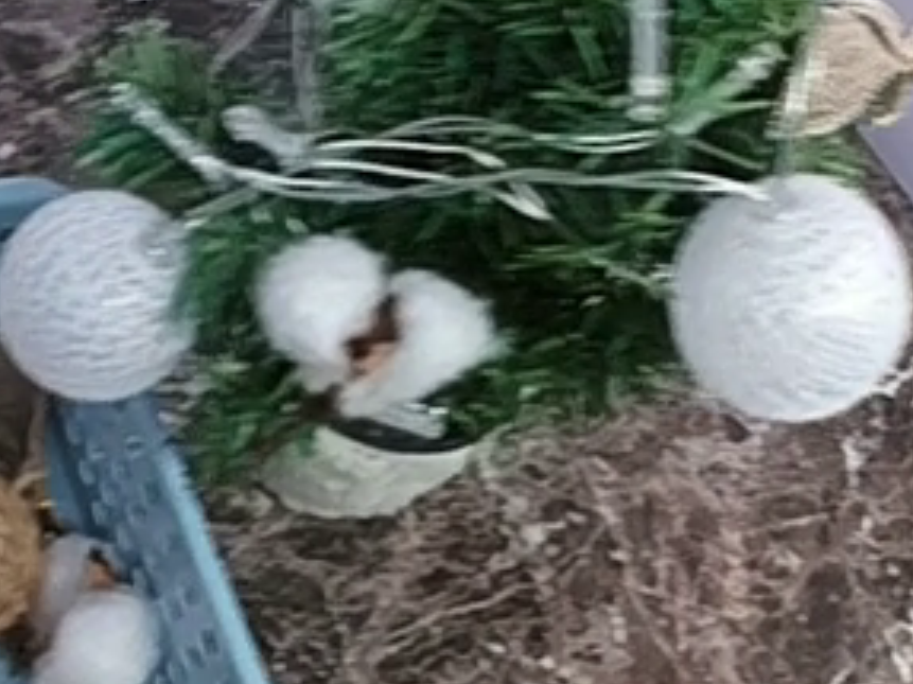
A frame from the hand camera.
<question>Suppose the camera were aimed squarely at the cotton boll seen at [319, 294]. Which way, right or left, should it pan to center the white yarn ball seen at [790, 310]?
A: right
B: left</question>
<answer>A</answer>
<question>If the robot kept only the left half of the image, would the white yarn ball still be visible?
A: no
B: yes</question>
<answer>A</answer>
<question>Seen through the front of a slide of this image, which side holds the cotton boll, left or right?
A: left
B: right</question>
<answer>A</answer>
